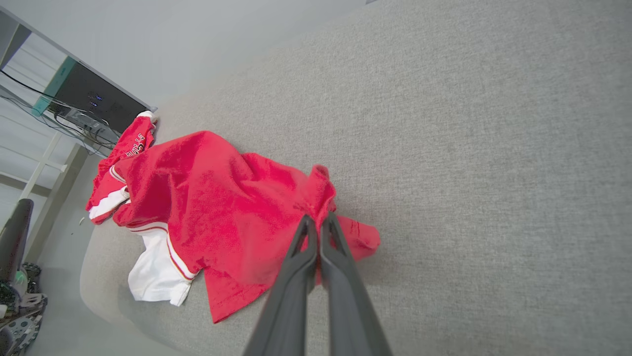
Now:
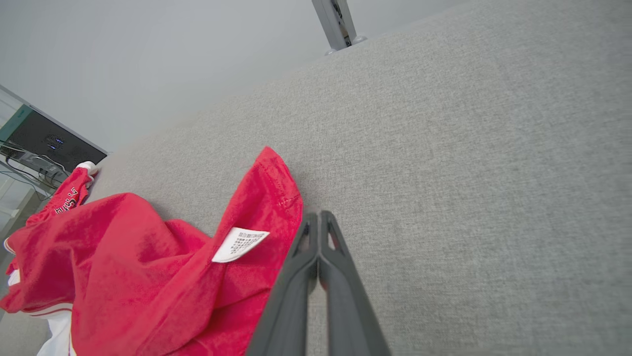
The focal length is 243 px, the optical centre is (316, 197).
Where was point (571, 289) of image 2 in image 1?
[588, 186]
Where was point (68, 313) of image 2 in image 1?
[160, 231]
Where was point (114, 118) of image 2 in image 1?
[157, 72]
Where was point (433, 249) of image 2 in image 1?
[480, 163]
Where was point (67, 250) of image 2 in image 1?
[166, 174]
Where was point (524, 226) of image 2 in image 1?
[556, 143]
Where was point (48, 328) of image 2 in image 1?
[142, 243]
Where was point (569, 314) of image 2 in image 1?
[584, 203]
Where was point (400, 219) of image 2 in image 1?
[453, 142]
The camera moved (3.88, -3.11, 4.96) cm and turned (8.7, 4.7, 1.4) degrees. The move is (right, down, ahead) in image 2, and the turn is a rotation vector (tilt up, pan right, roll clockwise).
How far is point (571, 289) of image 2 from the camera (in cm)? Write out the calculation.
In image 1: (588, 186)
Lens distortion: too large to triangulate
Estimated depth ≈ 10.8 cm
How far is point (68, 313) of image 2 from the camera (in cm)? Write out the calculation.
In image 1: (160, 231)
Lens distortion: too large to triangulate
Estimated depth ≈ 26.6 cm
